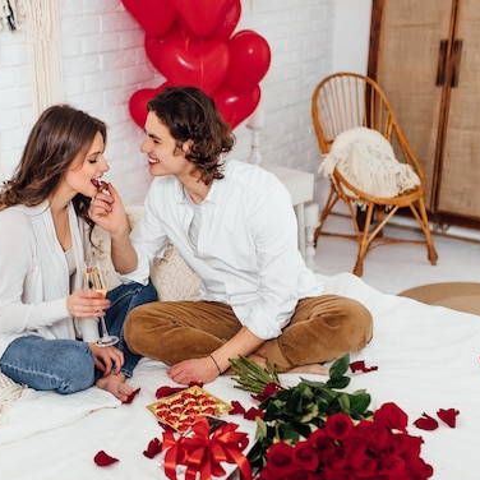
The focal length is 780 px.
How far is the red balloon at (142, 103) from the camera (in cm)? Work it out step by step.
Endpoints: (166, 82), (139, 128)
Actual span ≈ 20.9 cm
Span in the image = √((166 - 139)² + (128 - 82)²) = 53 px
Depth = focal length × actual span / span in the image = 780 × 20.9 / 53 = 307.6 cm
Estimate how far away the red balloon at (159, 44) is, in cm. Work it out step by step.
Endpoints: (179, 25), (153, 66)
Actual span ≈ 18.7 cm
Span in the image = √((179 - 153)² + (66 - 25)²) = 49 px
Depth = focal length × actual span / span in the image = 780 × 18.7 / 49 = 297.7 cm
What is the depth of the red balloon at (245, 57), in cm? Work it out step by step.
Endpoints: (245, 30), (245, 92)
Actual span ≈ 24.2 cm
Span in the image = 92 - 30 = 62 px
Depth = focal length × actual span / span in the image = 780 × 24.2 / 62 = 304.5 cm
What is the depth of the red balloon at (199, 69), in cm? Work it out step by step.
Endpoints: (160, 63), (229, 63)
Actual span ≈ 25.6 cm
Span in the image = 229 - 160 = 69 px
Depth = focal length × actual span / span in the image = 780 × 25.6 / 69 = 289.4 cm
